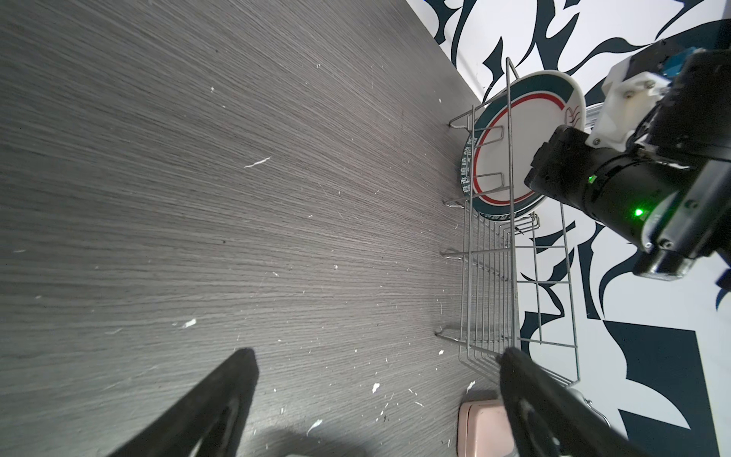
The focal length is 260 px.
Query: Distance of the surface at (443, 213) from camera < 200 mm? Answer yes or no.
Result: no
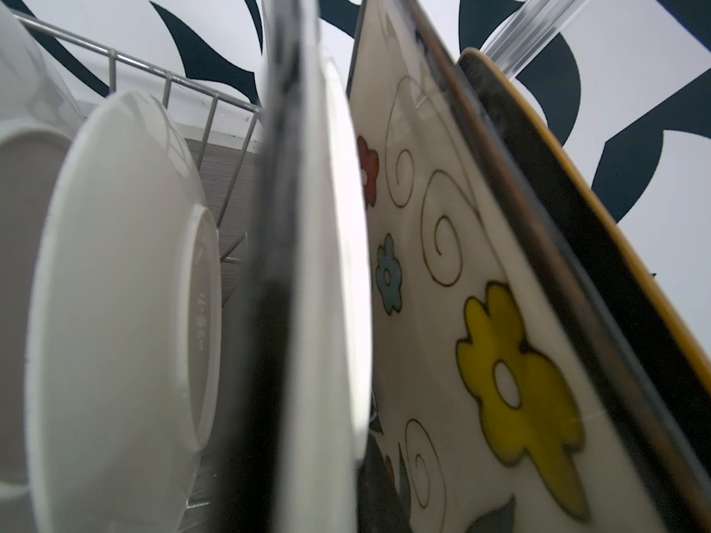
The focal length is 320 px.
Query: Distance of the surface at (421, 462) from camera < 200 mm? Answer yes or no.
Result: yes
